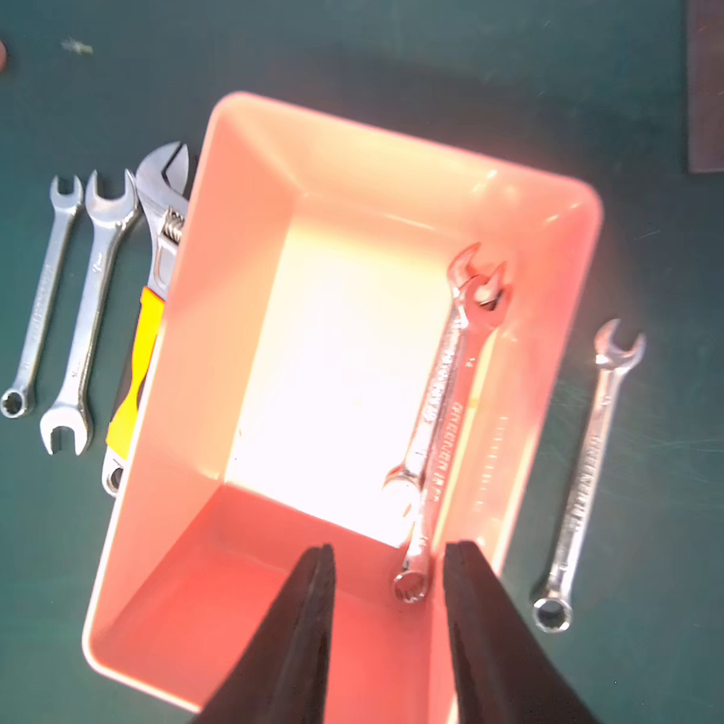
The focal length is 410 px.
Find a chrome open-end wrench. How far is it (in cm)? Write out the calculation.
Position in the image: (479, 318)
Opposite edges: (397, 598), (488, 276)
Span in the image = sqrt((488 - 397)**2 + (598 - 276)**2) = 335 px
Physical span ~ 18.4 cm
Distance from the camera = focal length * physical span / span in the image = 410 * 18.4 / 335 = 22.5 cm
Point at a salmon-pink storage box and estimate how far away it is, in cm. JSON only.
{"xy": [334, 215], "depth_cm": 24.3}
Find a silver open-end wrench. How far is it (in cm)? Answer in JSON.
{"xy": [113, 215], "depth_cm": 25.5}
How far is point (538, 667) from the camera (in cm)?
6.4
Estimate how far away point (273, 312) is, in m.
0.25
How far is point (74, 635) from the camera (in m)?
0.27
